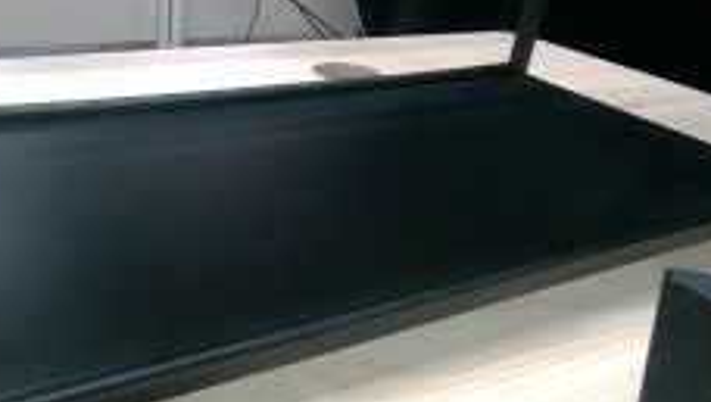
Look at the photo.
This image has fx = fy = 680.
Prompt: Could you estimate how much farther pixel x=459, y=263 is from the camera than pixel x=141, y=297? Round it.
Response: 6 centimeters

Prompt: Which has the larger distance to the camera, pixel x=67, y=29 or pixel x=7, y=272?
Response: pixel x=67, y=29

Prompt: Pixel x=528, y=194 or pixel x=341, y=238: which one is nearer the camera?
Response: pixel x=341, y=238

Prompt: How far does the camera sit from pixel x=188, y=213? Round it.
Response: 29 centimeters

